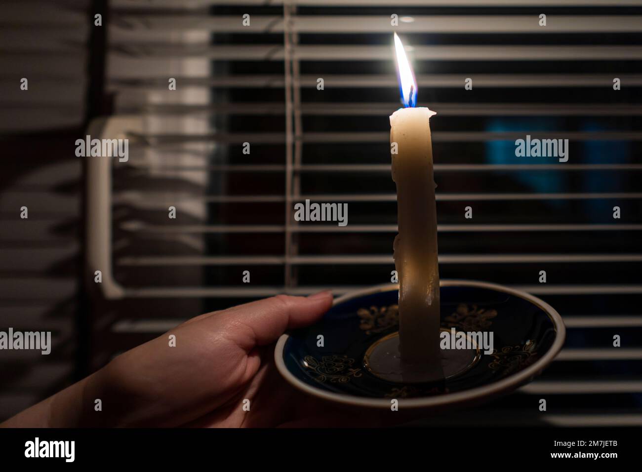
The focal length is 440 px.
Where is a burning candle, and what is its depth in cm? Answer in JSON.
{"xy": [416, 231], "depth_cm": 20.8}
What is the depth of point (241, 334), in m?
0.284
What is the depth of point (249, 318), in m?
0.285
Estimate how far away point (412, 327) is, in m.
0.214
